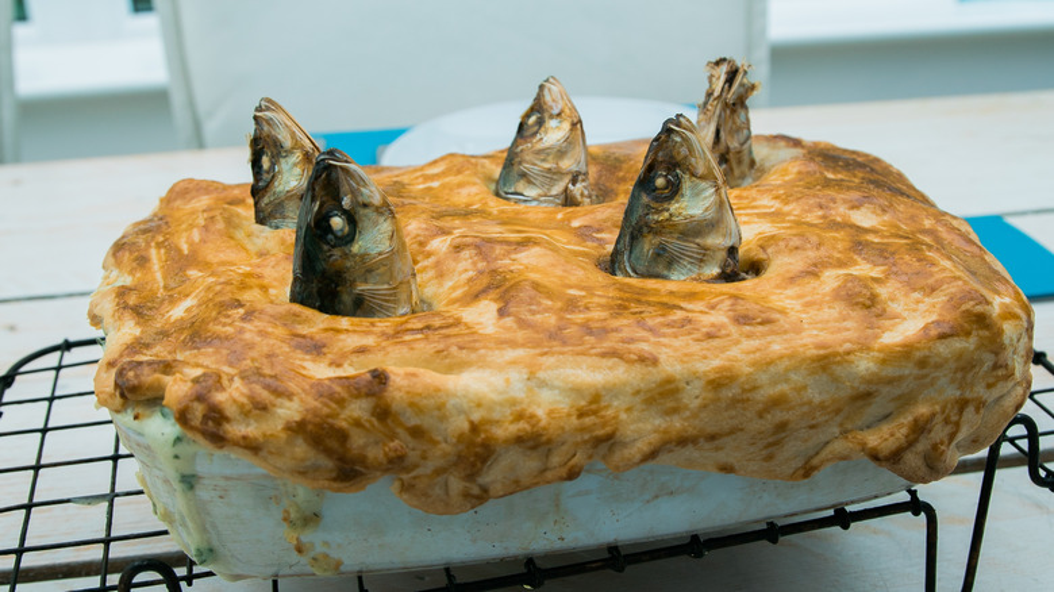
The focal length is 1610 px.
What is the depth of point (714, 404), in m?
0.464
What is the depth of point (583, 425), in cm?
45.8
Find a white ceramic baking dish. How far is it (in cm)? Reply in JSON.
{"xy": [408, 537], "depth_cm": 47.9}
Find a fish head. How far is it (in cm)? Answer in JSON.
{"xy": [350, 245], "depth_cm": 49.8}
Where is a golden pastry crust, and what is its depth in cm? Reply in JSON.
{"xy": [576, 333], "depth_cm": 47.5}
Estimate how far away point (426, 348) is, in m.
0.468
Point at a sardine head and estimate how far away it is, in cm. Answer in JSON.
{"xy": [677, 212], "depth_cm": 52.3}
